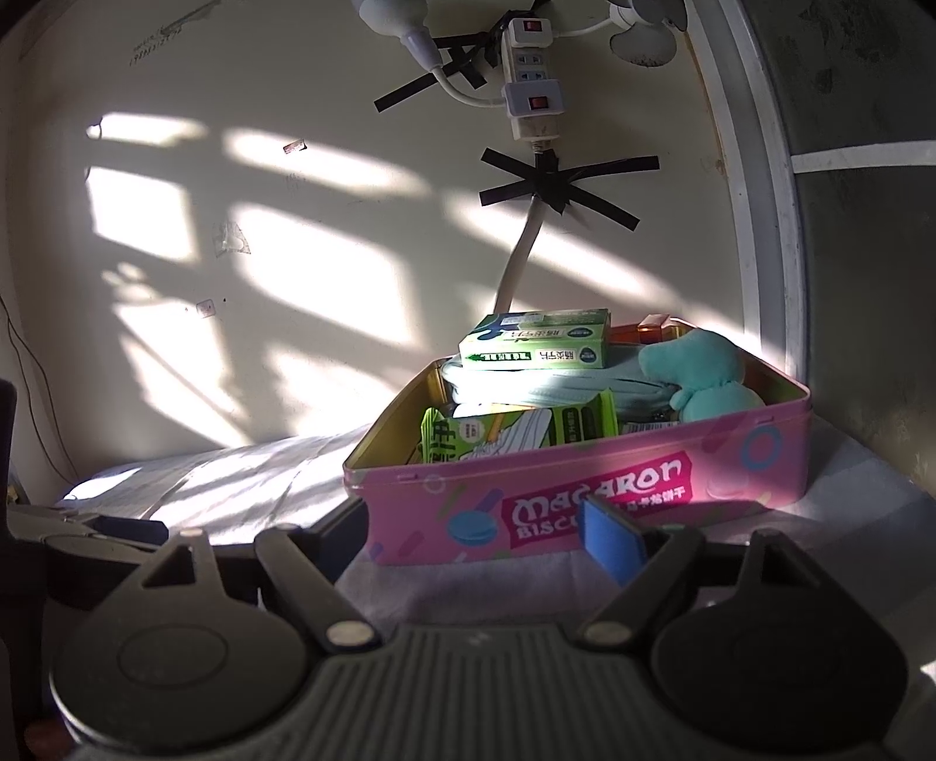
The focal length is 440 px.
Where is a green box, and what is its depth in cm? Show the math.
Pixel: (536, 348)
Endpoints: (459, 343), (607, 339)
Span in pixels = sqrt((607 - 459)^2 + (343 - 339)^2) = 148 px
True span ≈ 13.0 cm
Distance = focal length * true span / span in pixels = 440 * 13.0 / 148 = 38.6 cm
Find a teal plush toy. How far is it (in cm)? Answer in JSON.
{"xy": [695, 374], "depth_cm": 27.8}
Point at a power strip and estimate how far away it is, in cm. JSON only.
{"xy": [529, 70], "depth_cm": 39.4}
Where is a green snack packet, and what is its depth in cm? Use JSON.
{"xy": [498, 433], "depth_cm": 28.6}
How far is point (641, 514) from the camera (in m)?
0.234
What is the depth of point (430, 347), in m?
0.556
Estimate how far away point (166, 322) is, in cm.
54.2
